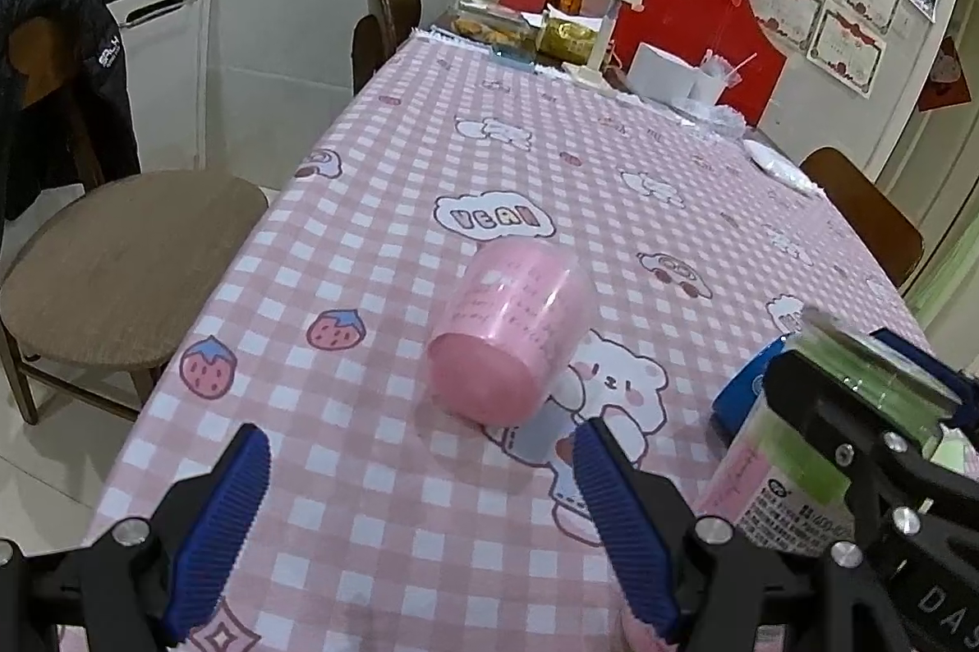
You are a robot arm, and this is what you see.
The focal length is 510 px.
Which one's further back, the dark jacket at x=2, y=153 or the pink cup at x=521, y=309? dark jacket
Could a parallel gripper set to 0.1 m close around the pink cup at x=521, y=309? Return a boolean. True
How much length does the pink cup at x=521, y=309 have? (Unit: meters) 0.091
